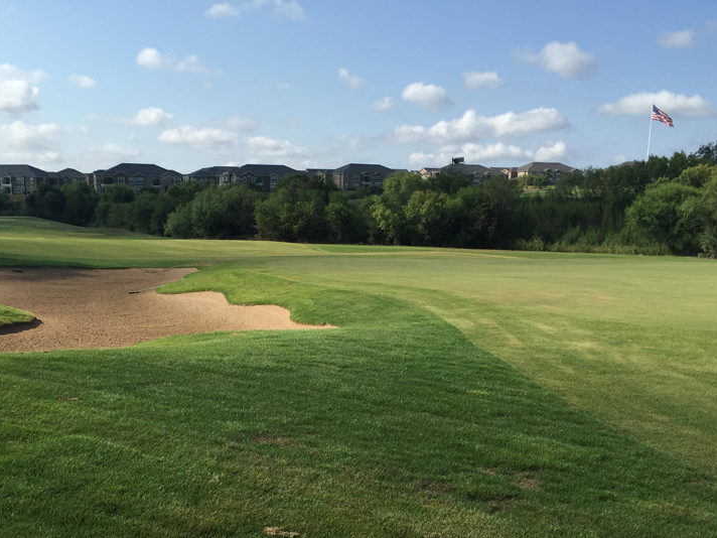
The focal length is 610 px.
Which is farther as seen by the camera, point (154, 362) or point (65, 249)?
point (65, 249)

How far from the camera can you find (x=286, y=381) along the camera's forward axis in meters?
8.51

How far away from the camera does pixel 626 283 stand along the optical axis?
2429 centimetres

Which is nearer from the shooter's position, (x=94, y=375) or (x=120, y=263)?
(x=94, y=375)

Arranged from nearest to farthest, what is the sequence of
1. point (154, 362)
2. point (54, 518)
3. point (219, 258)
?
point (54, 518), point (154, 362), point (219, 258)

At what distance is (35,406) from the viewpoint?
6059 mm

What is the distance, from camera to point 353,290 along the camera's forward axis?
2111 centimetres

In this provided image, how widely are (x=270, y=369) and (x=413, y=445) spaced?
325cm

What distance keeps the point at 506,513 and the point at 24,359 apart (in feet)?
20.8

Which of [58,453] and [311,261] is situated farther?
[311,261]

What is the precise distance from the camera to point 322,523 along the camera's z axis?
467cm

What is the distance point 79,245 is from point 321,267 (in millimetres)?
23002

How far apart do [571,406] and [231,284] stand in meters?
18.8

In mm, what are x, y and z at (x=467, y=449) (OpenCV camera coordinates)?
(1189, 1967, 6603)

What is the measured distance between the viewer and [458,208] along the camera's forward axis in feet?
260

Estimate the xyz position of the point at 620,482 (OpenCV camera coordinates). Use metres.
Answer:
(2.70, 2.19, 6.24)

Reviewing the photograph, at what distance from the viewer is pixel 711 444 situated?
7762 millimetres

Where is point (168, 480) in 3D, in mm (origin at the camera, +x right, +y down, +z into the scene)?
(-1550, 1723, 4969)

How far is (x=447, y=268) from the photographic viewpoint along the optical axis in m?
31.5

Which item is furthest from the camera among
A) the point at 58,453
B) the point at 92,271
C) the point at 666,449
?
the point at 92,271

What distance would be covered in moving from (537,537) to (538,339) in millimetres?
9130

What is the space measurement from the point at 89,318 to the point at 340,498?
50.5 feet

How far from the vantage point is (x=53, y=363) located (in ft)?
26.2
